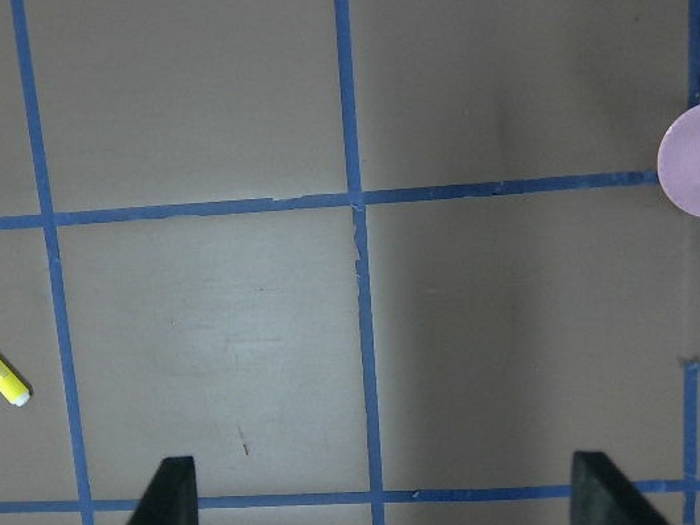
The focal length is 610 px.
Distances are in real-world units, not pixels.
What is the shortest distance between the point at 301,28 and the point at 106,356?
29.8cm

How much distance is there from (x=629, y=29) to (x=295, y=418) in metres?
0.380

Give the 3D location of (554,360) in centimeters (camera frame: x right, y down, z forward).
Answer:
(15.5, 7.5, 47.3)

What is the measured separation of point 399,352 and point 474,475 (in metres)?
0.116

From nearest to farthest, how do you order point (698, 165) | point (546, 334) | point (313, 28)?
point (698, 165), point (313, 28), point (546, 334)

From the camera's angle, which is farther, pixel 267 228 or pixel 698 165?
pixel 267 228

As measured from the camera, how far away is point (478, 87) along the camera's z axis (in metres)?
0.442

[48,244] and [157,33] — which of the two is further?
[48,244]

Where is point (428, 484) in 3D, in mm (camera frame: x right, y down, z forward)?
(62, 177, 494)

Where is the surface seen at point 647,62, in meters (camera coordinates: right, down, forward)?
(0.210, -0.141, 0.434)

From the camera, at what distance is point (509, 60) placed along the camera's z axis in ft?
1.437

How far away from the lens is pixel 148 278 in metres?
0.476

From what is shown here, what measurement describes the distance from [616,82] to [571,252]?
4.93 inches

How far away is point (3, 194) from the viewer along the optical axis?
469 millimetres

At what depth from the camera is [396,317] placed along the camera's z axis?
472 millimetres

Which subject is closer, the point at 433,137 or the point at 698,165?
the point at 698,165

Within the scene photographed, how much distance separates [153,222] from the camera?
0.468 m

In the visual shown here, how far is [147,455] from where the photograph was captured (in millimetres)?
501

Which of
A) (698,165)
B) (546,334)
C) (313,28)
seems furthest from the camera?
(546,334)

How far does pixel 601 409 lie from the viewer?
1.566 feet

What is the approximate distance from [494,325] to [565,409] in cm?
8.6

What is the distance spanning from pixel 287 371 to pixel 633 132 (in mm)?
312

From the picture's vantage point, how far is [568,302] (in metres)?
0.465
